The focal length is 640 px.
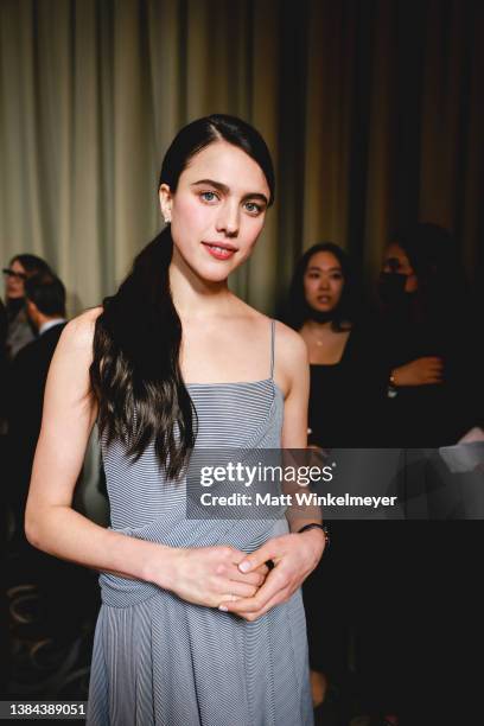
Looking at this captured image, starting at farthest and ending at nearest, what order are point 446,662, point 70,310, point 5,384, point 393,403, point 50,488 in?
point 70,310, point 5,384, point 393,403, point 446,662, point 50,488

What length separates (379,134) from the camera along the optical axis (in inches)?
121

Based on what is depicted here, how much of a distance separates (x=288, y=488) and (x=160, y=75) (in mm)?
2713

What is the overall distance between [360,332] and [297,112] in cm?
144

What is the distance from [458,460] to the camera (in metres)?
1.66

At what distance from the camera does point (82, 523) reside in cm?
85

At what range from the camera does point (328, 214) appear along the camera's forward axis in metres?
3.17

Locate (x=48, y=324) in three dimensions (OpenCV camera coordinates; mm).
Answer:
(-811, -161, 2697)

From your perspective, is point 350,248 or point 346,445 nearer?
point 346,445

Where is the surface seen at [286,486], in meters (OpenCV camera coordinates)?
(0.07, 0.21, 1.08)

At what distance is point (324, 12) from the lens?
9.88 feet

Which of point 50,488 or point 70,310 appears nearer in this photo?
point 50,488

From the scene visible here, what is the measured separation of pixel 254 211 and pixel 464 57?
2.61 m

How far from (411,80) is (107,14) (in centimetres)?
154

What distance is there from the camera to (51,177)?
338 centimetres

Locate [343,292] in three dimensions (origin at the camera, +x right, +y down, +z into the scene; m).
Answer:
(0.39, -0.27, 2.50)

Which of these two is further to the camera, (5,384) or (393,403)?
(5,384)

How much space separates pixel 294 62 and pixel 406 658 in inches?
107

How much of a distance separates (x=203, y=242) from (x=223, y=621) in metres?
0.54

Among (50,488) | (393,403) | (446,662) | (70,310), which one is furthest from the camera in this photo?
(70,310)

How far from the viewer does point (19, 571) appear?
9.34 ft

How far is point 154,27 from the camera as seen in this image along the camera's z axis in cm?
317

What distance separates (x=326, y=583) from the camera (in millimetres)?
2098
